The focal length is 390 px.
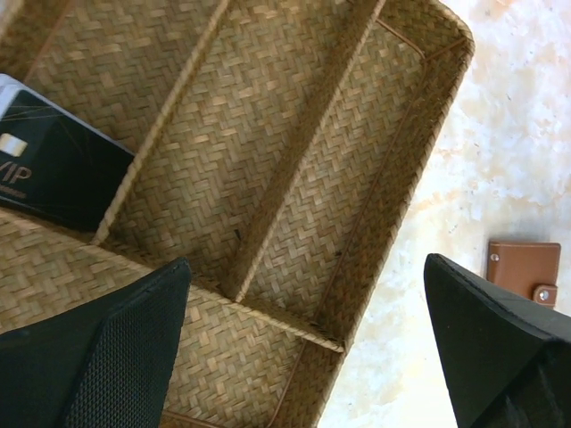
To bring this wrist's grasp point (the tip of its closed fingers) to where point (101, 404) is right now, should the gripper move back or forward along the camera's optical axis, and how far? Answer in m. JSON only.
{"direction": "back", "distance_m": 0.062}

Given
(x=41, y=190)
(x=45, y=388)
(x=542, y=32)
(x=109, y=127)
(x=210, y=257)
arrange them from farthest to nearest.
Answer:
(x=542, y=32) > (x=210, y=257) > (x=109, y=127) > (x=41, y=190) > (x=45, y=388)

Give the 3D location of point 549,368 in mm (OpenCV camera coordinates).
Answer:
(49, 29, 68)

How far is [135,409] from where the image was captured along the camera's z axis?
0.102m

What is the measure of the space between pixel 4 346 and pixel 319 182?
0.259 metres

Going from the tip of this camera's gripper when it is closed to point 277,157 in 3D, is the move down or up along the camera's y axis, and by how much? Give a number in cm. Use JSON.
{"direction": "up", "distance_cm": 6.3}

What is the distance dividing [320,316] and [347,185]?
0.109 meters

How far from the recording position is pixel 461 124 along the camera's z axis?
0.353 m

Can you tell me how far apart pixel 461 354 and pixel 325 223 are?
0.682 feet

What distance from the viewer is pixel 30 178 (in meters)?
0.213

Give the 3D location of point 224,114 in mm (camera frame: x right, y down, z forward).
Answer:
(-44, -73, 286)

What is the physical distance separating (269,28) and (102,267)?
0.210m

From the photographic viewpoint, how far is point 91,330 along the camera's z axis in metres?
0.083

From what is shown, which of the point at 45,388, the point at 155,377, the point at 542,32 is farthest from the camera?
the point at 542,32

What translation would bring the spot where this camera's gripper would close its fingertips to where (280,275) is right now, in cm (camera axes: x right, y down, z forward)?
(-1.3, 2.8, 15.4)

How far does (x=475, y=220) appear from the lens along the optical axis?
361mm

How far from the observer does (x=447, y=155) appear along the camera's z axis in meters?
0.349

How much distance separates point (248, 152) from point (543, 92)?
321 mm

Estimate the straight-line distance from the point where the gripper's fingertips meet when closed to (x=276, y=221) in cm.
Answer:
9.1

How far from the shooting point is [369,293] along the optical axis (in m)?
0.260

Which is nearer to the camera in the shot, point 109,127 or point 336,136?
point 109,127

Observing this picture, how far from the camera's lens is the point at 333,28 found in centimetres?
30.9

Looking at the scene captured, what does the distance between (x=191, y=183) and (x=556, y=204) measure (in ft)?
1.234

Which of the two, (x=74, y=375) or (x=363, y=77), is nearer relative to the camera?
(x=74, y=375)

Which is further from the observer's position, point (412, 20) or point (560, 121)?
point (560, 121)

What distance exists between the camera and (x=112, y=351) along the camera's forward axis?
0.091 m

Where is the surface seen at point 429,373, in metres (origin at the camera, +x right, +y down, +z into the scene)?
(0.136, 0.150, 0.353)
